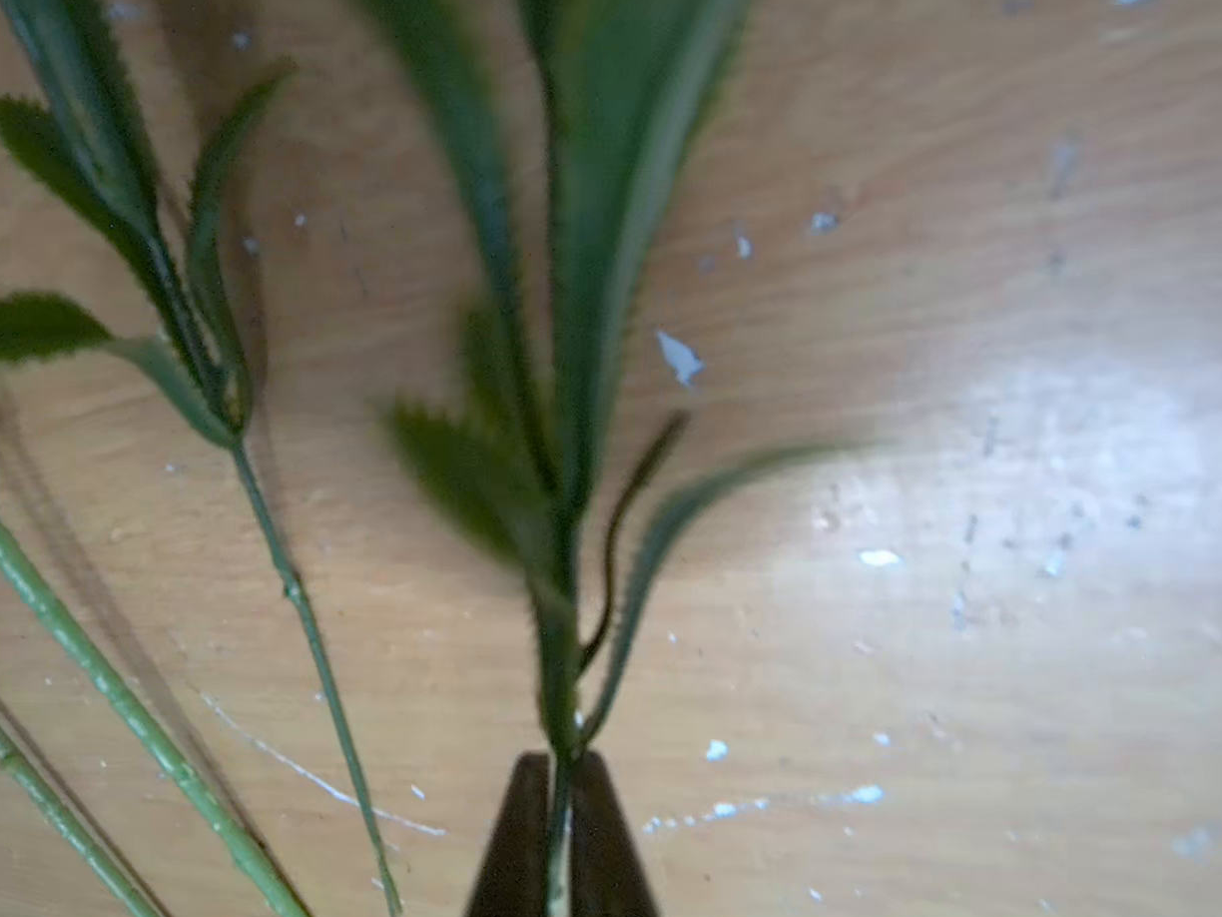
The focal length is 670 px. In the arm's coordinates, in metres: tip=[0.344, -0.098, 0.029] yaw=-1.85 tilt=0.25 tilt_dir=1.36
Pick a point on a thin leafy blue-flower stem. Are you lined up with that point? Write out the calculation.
Thin leafy blue-flower stem: pixel (554, 669)
Going straight down, the gripper lands at: (575, 670)
Error right in the picture: about -0.004 m
Error up in the picture: about -0.001 m
Picture right, in the arm's axes = (cos(yaw), sin(yaw)) = (cos(-1.85), sin(-1.85)) = (-0.276, -0.961)
Picture up, in the arm's axes = (-sin(yaw), cos(yaw)) = (0.961, -0.276)
Move = error right * picture right + error up * picture up = -0.004 * (-0.276, -0.961) + (-0.001) * (0.961, -0.276) = (0.000, 0.004) m
Goal = tip + move = (0.344, -0.098) + (0.000, 0.004) = (0.344, -0.094) m
Length of the move = sqrt(0.000^2 + 0.004^2) = 0.004 m
Lined up (within 0.02 m)? 0.004 < 0.02, so yes
